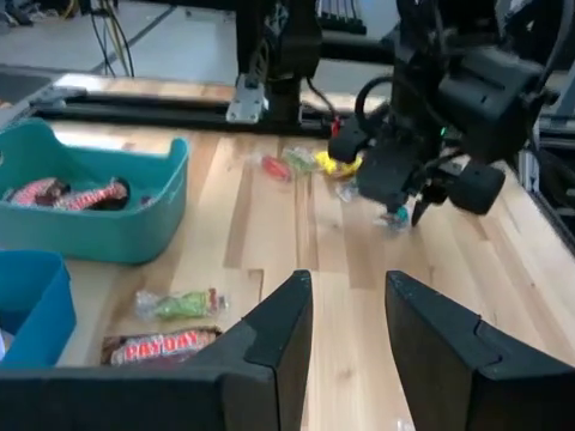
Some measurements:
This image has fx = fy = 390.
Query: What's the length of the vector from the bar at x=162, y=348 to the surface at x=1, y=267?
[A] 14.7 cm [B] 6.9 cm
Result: A
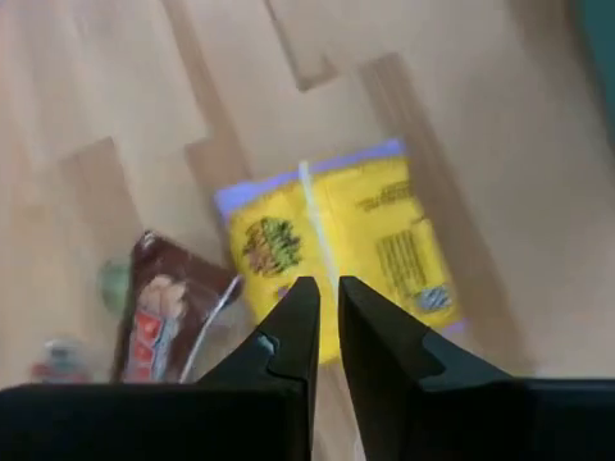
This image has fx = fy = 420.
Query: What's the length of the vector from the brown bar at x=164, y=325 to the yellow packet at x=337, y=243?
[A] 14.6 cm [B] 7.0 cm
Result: B
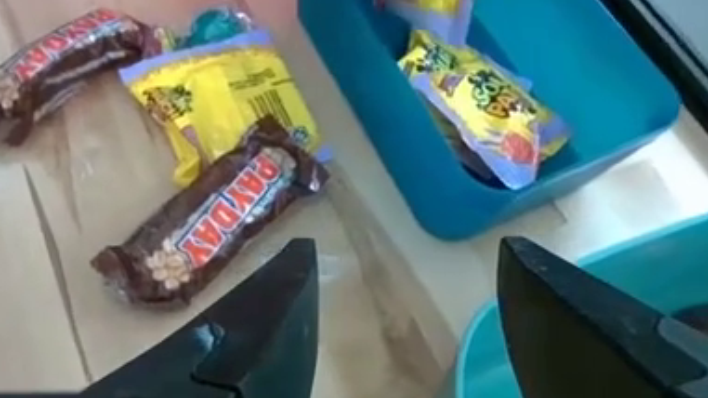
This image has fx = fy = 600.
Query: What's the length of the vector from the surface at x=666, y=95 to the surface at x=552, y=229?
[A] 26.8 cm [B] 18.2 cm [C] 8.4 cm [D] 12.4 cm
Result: C
